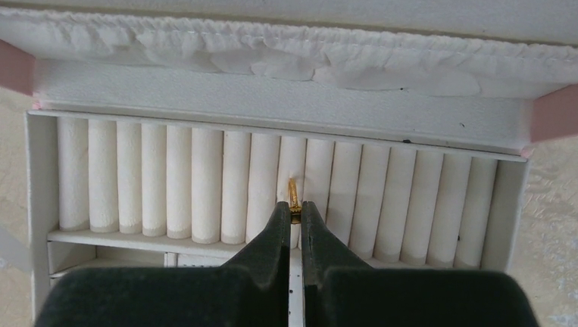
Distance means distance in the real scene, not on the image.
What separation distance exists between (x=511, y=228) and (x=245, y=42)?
136 mm

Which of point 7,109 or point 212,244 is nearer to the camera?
point 212,244

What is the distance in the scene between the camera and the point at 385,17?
89 millimetres

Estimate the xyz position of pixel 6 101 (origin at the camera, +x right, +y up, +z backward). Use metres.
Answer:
(-0.200, 0.044, -0.239)

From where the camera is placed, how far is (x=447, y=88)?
126 millimetres

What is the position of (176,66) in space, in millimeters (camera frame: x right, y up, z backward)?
(-46, 40, -137)

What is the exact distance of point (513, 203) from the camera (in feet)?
0.461

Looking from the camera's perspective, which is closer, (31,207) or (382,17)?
(382,17)

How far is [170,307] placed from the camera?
0.032 meters

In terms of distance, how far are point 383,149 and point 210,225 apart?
9.3 centimetres

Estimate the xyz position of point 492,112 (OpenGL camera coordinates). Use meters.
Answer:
(0.086, 0.022, -0.137)

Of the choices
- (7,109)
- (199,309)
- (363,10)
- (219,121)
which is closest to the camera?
(199,309)

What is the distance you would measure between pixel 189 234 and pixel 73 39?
9.9cm

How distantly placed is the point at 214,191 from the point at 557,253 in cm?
24.1

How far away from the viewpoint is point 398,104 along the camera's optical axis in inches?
5.53

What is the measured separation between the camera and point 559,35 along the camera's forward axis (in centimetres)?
8.7

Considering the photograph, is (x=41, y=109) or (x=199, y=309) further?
(x=41, y=109)

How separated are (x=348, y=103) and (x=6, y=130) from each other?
24.9cm

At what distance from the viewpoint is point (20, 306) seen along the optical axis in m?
0.261

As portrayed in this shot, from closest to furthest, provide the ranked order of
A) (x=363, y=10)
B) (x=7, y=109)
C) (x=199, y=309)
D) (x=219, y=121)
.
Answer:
(x=199, y=309), (x=363, y=10), (x=219, y=121), (x=7, y=109)

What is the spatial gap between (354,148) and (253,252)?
8.7 cm

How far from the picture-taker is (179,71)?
0.146 m

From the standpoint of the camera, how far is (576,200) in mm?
217
